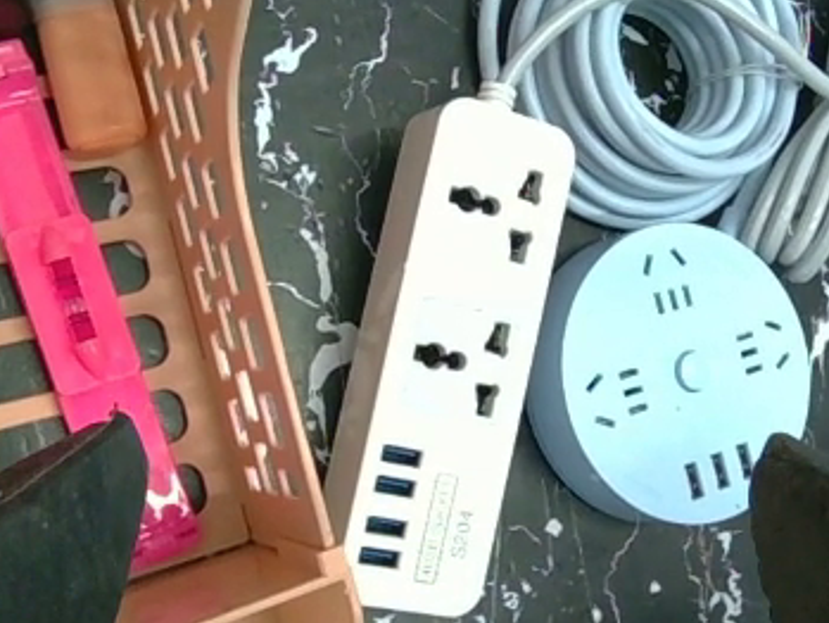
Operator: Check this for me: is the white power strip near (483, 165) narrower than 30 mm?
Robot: no
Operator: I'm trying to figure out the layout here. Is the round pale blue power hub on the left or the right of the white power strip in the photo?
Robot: right
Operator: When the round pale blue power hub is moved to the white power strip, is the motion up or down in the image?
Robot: up
